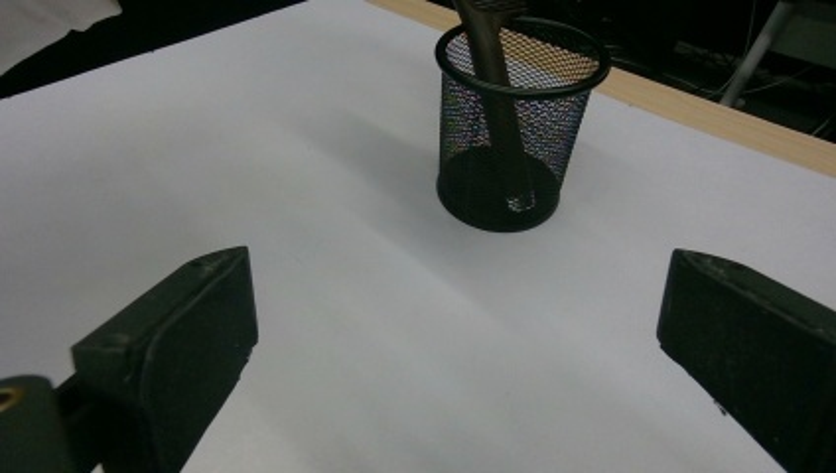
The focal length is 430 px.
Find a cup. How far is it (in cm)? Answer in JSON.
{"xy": [521, 119], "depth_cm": 21.2}
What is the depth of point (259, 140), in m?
0.34
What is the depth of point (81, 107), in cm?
36.8
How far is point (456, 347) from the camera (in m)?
0.22
